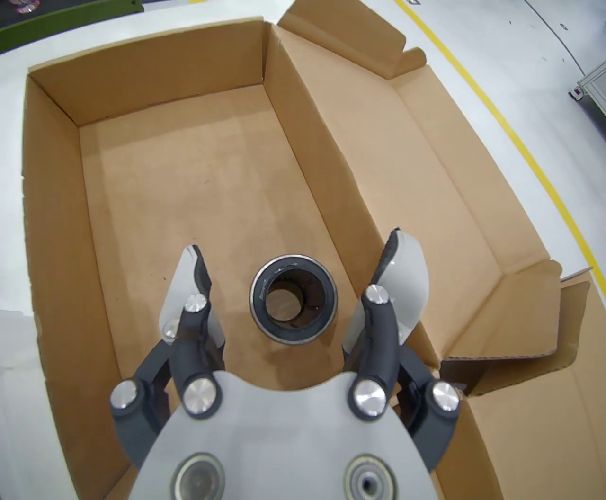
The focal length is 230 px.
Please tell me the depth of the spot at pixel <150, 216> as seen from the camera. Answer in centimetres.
20.3 cm.
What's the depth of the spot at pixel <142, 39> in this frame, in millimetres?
177 mm.
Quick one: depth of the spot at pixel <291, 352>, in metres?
0.188 m.
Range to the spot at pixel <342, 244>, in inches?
8.0 in.
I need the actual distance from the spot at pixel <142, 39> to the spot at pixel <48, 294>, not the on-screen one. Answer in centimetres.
21.2 cm.
